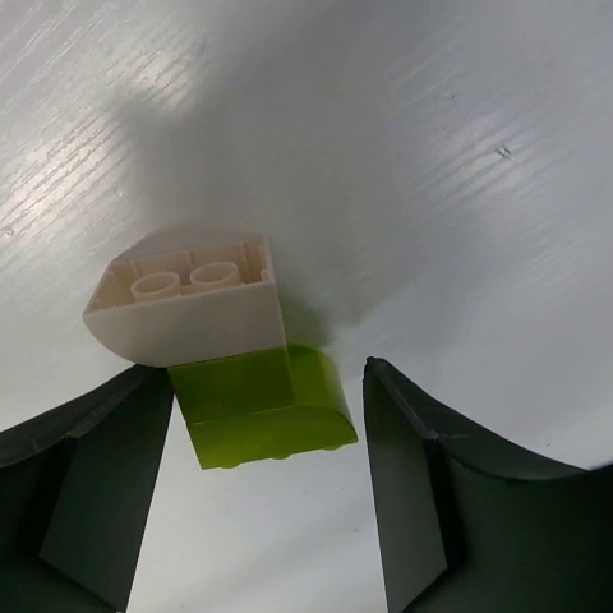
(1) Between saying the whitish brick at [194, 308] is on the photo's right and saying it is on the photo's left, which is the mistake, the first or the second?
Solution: the first
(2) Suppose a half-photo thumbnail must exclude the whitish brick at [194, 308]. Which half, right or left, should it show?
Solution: right
